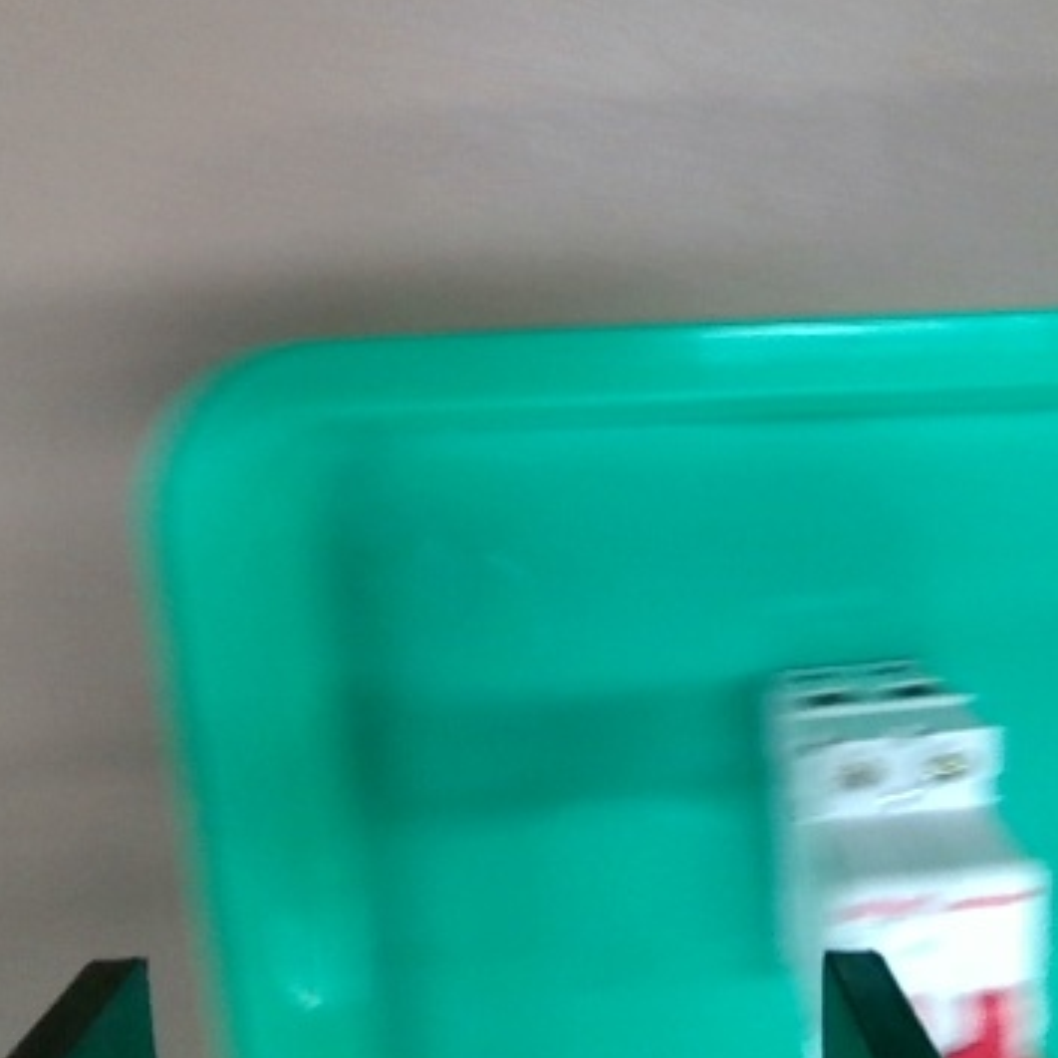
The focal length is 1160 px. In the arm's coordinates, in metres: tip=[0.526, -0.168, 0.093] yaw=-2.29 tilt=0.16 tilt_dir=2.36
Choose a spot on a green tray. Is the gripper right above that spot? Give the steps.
Green tray: at (494, 733)
Where the gripper would land: (514, 700)
Error right in the image ~ -0.005 m
Error up in the image ~ -0.008 m
Image right, in the arm's axes = (cos(yaw), sin(yaw)) = (cos(-2.29), sin(-2.29)) = (-0.659, -0.752)
Image up, in the arm's axes = (-sin(yaw), cos(yaw)) = (0.752, -0.659)
Move = error right * image right + error up * image up = -0.005 * (-0.659, -0.752) + (-0.008) * (0.752, -0.659) = (-0.003, 0.009) m
Goal = tip + move = (0.526, -0.168) + (-0.003, 0.009) = (0.523, -0.159) m
Length of the move = sqrt((-0.003)**2 + 0.009**2) = 0.009 m
Lined up (within 0.02 m)? 0.009 < 0.02, so yes
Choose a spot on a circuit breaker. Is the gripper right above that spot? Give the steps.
Circuit breaker: at (904, 880)
Where the gripper would land: (514, 700)
Error right in the image ~ 0.071 m
Error up in the image ~ -0.010 m
Image right, in the arm's axes = (cos(yaw), sin(yaw)) = (cos(-2.29), sin(-2.29)) = (-0.659, -0.752)
Image up, in the arm's axes = (-sin(yaw), cos(yaw)) = (0.752, -0.659)
Move = error right * image right + error up * image up = 0.071 * (-0.659, -0.752) + (-0.010) * (0.752, -0.659) = (-0.054, -0.047) m
Goal = tip + move = (0.526, -0.168) + (-0.054, -0.047) = (0.472, -0.215) m
Length of the move = sqrt((-0.054)**2 + (-0.047)**2) = 0.072 m
Lined up (within 0.02 m)? 0.072 >= 0.02, so no
